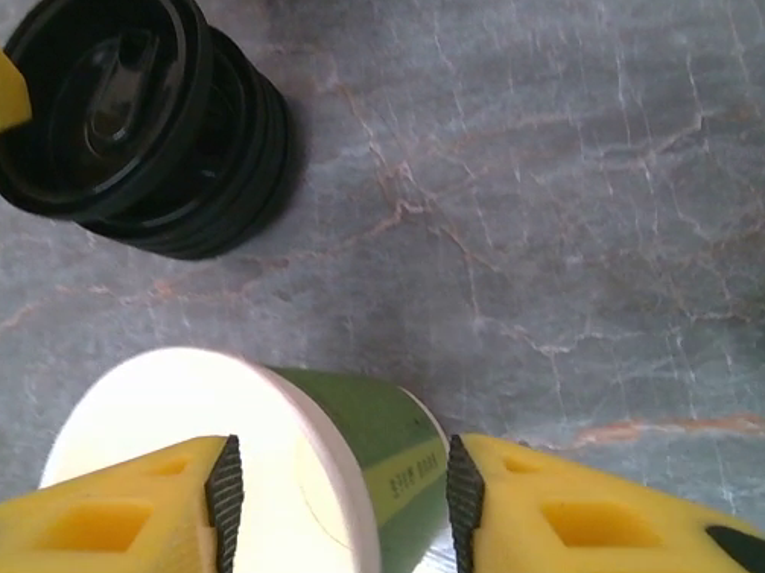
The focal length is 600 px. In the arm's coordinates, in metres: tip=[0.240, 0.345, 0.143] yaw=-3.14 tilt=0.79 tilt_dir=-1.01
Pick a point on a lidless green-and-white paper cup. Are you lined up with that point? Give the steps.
Lidless green-and-white paper cup: pixel (344, 459)
Spot straight below the gripper: (518, 404)
Gap right in the picture: about -0.013 m
Gap up in the picture: about -0.004 m
Picture right, in the arm's axes = (cos(yaw), sin(yaw)) = (cos(-3.14), sin(-3.14)) = (-1.000, -0.002)
Picture up, in the arm's axes = (-sin(yaw), cos(yaw)) = (0.002, -1.000)
Move = gap right * picture right + gap up * picture up = -0.013 * (-1.000, -0.002) + (-0.004) * (0.002, -1.000) = (0.013, 0.004) m
Target = tip + move = (0.240, 0.345) + (0.013, 0.004) = (0.253, 0.349) m
Distance to move = sqrt(0.013^2 + 0.004^2) = 0.014 m
Lined up (within 0.02 m)? 0.014 < 0.02, so yes
